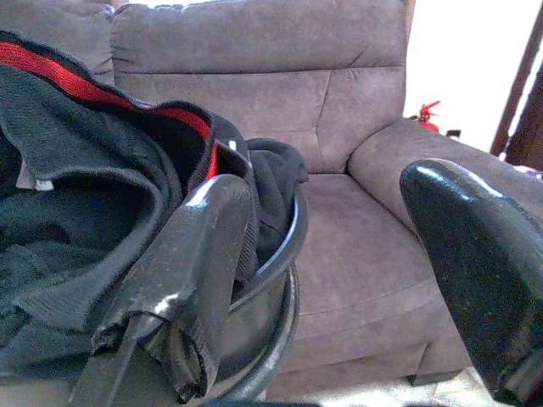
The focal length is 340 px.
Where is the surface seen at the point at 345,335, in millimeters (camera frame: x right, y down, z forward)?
(139, 260, 657)

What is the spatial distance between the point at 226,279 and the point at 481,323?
5.4cm

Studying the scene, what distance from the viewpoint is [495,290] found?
6.5 cm

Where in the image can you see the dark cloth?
(94,213)

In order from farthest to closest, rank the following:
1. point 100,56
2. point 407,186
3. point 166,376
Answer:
point 100,56 > point 407,186 > point 166,376

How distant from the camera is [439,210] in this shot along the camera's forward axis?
8.4cm

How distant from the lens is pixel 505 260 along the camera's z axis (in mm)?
62

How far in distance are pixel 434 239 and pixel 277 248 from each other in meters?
0.146

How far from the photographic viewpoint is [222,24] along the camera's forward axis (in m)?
0.955

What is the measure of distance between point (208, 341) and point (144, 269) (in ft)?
0.061

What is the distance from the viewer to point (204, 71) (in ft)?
3.171

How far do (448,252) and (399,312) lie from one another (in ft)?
2.102

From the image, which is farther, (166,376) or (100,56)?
(100,56)

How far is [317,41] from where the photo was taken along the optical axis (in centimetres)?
99.3

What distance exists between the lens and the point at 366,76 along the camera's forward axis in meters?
1.035

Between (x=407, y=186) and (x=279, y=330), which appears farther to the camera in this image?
(x=279, y=330)

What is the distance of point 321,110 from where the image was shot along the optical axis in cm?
101.2

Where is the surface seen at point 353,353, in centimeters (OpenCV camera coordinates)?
(16.3, 31.3, 70.1)
